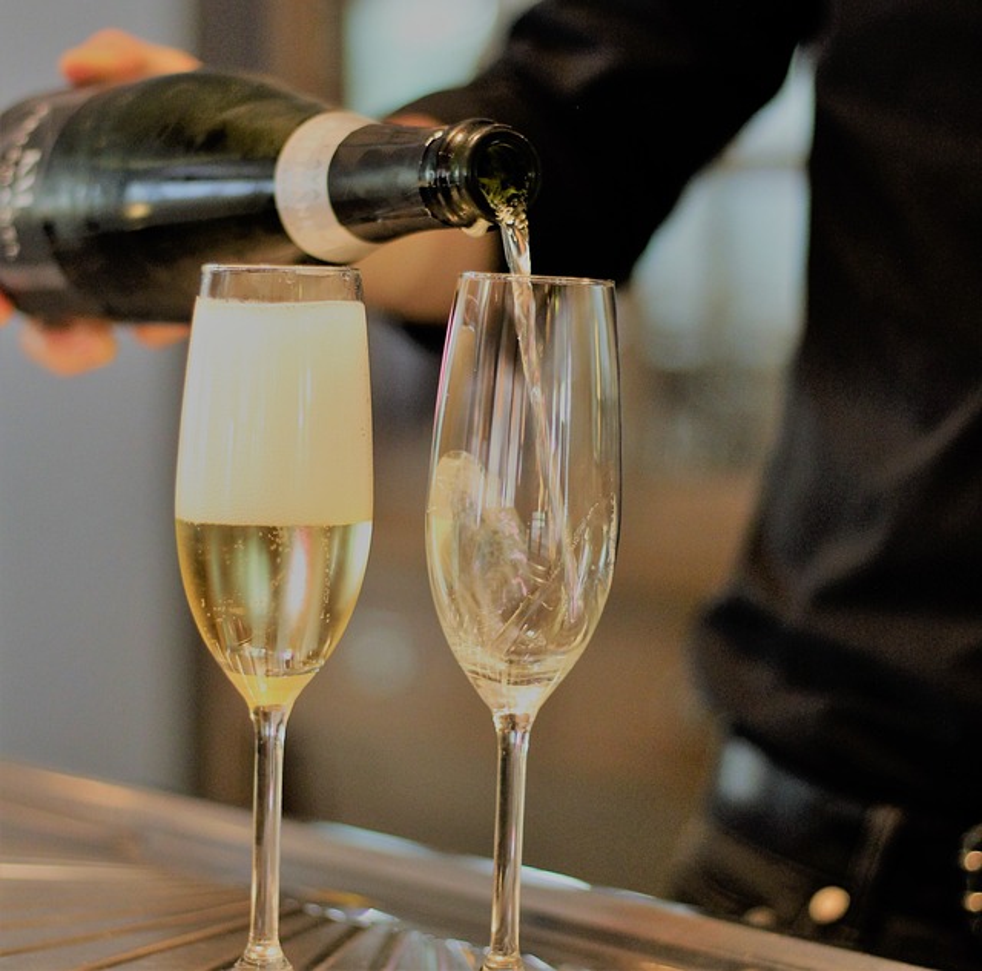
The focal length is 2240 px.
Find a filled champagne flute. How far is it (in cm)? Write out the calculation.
Location: (273, 505)
Opposite edges: (261, 965), (273, 266)
Size in the image = √((273 − 261)² + (965 − 266)²) = 699 px
Actual size ≈ 20.6 cm
Depth = focal length × actual size / size in the image = 2240 × 20.6 / 699 = 66.0 cm
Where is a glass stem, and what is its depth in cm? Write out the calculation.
Location: (508, 841)
Opposite edges: (502, 970), (514, 715)
Size in the image = √((514 − 502)² + (970 − 715)²) = 255 px
Actual size ≈ 7.6 cm
Depth = focal length × actual size / size in the image = 2240 × 7.6 / 255 = 66.8 cm
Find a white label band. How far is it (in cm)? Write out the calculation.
Location: (312, 189)
Opposite edges: (313, 117), (319, 258)
Size in the image = √((319 − 313)² + (258 − 117)²) = 141 px
Actual size ≈ 4.9 cm
Depth = focal length × actual size / size in the image = 2240 × 4.9 / 141 = 77.8 cm
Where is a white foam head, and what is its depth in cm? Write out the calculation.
Location: (276, 414)
Opposite edges: (267, 523), (286, 304)
Size in the image = √((286 − 267)² + (523 − 304)²) = 220 px
Actual size ≈ 6.5 cm
Depth = focal length × actual size / size in the image = 2240 × 6.5 / 220 = 66.2 cm
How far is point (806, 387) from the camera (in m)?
0.929
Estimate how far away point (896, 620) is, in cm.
85.5
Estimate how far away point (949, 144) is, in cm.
88.0
